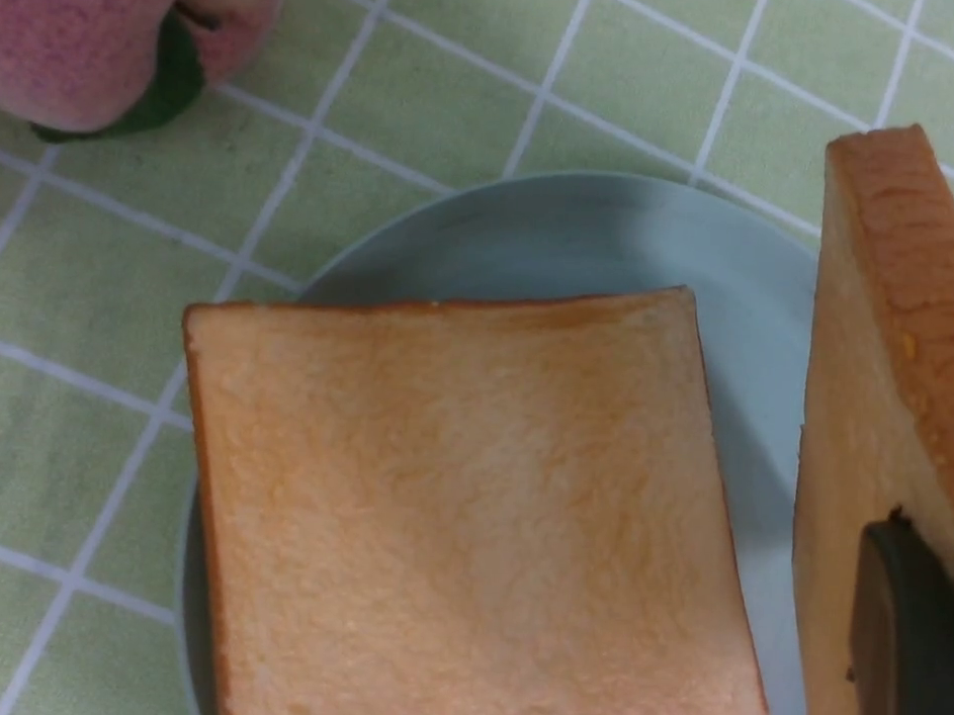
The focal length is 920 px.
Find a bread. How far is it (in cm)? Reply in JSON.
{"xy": [470, 544], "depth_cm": 18.0}
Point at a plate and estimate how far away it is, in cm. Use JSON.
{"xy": [560, 236], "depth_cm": 24.0}
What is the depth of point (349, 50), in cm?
24.7
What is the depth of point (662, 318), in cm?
21.2
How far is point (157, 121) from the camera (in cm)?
20.9
